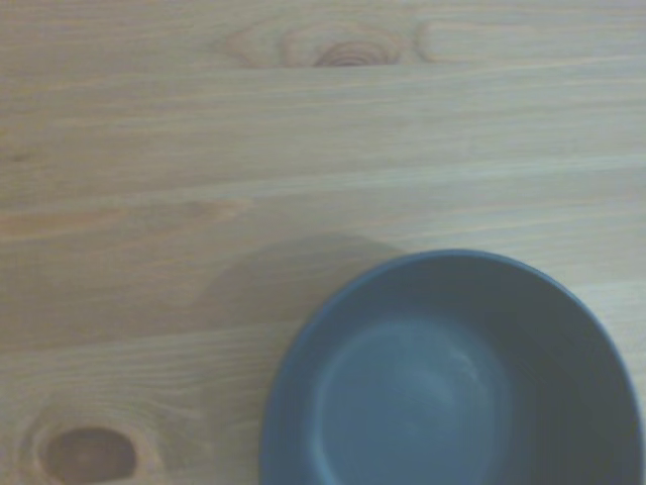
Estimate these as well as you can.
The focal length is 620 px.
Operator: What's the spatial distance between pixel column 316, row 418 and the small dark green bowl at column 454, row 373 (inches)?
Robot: 2.2
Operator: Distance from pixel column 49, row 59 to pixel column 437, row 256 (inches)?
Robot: 5.9
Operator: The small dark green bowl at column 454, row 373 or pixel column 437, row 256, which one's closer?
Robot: pixel column 437, row 256
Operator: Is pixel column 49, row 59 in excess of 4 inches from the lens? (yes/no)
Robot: yes
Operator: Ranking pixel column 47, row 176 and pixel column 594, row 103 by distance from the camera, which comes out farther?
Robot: pixel column 594, row 103
